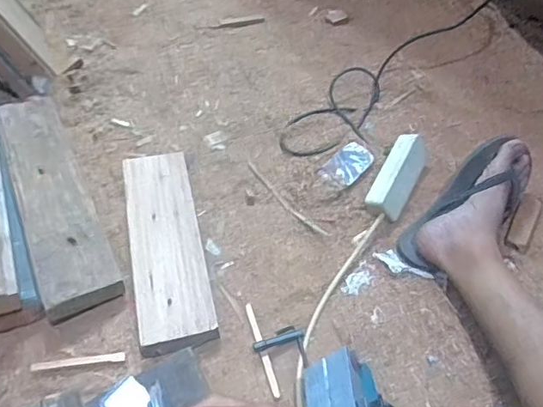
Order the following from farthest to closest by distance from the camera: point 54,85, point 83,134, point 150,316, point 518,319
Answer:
point 54,85 → point 83,134 → point 150,316 → point 518,319

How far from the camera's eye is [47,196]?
93.6 cm

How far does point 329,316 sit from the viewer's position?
0.767 m

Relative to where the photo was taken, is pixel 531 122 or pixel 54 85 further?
pixel 54 85

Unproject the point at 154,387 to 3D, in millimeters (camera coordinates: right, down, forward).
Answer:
(-155, 248, 701)

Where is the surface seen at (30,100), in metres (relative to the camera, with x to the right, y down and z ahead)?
(-0.531, -0.227, 1.189)

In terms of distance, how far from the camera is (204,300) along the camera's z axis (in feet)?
2.520

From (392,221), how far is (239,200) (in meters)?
0.277

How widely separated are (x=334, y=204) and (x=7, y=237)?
1.706 ft

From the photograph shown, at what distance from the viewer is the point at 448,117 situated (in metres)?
0.987

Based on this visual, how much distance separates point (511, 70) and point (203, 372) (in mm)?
844

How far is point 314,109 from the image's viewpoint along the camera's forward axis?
1.058 metres

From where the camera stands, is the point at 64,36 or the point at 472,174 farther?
the point at 64,36

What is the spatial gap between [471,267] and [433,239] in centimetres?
7.8

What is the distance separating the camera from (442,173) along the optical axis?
89.6 cm

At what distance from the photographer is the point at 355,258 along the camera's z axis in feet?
2.698

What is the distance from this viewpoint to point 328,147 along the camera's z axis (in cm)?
98.1

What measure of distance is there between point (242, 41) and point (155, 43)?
0.727 feet

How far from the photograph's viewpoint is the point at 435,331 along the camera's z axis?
2.406 ft

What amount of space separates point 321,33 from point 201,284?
829 millimetres

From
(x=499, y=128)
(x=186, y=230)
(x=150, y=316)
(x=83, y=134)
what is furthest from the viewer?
(x=83, y=134)

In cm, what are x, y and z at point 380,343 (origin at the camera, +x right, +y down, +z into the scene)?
(15.9, 20.5, 72.8)

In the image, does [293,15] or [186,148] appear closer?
[186,148]
